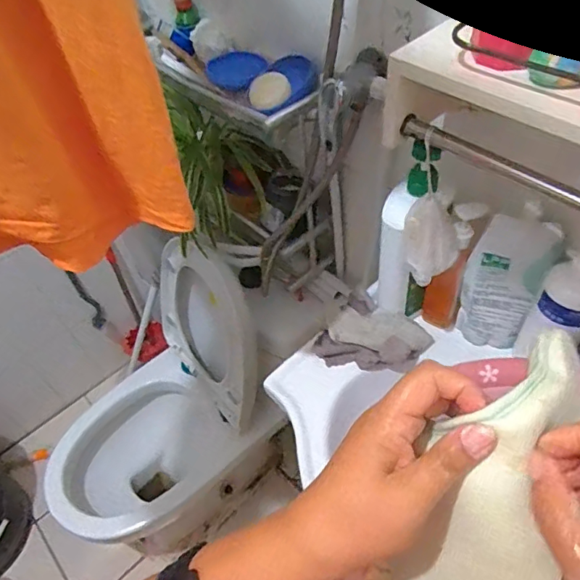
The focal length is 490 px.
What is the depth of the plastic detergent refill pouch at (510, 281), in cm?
63.5
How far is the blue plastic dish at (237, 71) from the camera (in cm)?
76.3
